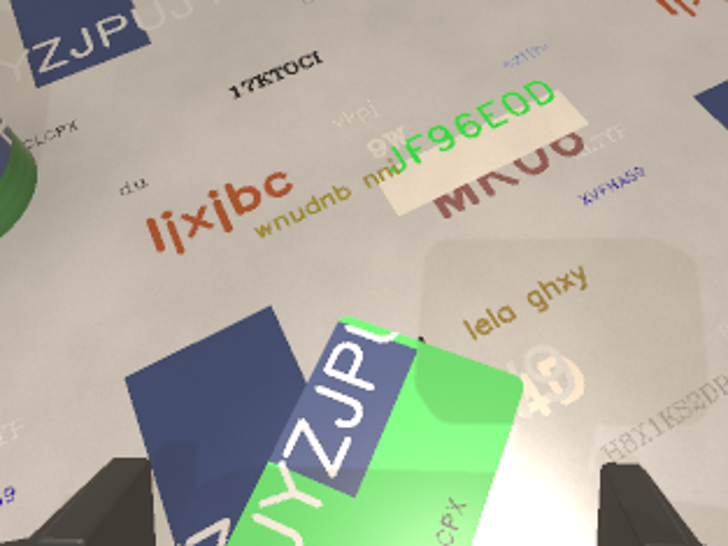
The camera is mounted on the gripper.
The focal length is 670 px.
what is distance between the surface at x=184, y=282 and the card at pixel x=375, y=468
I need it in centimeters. 7.9 cm
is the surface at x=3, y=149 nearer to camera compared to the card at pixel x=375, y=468 no
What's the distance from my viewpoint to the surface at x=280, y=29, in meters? 0.249 m
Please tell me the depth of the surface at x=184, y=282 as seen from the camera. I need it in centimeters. 20.4 cm
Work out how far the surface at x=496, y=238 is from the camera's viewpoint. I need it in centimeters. 19.5 cm
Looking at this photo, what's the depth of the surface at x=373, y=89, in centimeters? 22.9 cm
